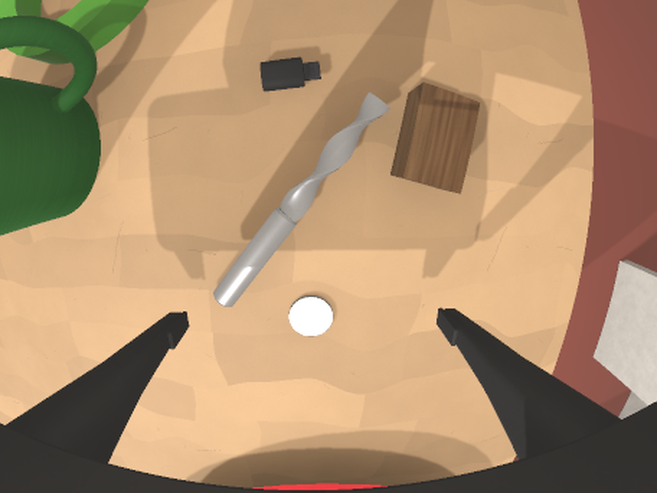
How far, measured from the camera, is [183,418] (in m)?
0.173

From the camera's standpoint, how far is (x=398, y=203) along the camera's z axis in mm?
146

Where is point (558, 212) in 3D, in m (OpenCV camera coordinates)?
(0.126, -0.019, 0.150)

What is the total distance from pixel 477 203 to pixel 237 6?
146mm

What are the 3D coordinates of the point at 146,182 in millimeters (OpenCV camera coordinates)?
(-86, -31, 138)

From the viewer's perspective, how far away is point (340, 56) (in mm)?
129

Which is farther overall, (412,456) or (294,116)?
(412,456)

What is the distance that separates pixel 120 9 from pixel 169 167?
8.5 cm

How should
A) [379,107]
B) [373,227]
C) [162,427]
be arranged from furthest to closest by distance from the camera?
1. [162,427]
2. [373,227]
3. [379,107]

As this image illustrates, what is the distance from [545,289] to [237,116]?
18.6 centimetres

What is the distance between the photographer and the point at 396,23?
0.125 meters

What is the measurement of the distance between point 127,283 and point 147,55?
0.117 m

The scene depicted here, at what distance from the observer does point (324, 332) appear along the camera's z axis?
160 millimetres

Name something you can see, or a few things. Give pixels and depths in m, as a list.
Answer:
- coin [310,316]: 0.155 m
- block [435,137]: 0.118 m
- plug [287,74]: 0.122 m

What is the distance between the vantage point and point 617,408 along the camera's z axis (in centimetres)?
136.6

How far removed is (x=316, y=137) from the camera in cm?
13.7

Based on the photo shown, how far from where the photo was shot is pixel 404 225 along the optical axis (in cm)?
14.9

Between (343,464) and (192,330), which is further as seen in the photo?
(343,464)
